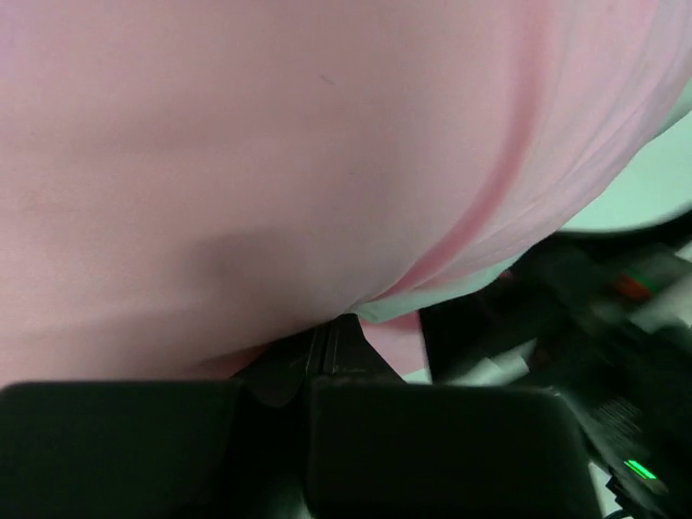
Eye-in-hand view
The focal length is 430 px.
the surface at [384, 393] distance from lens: 3.4 cm
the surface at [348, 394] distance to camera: 3.6 cm
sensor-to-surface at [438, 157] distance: 10.2 cm
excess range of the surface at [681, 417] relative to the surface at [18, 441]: 11.6 cm
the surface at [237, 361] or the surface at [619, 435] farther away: the surface at [619, 435]
